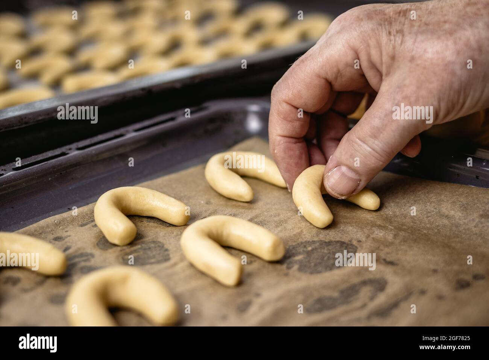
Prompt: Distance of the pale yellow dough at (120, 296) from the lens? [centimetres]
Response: 28.9

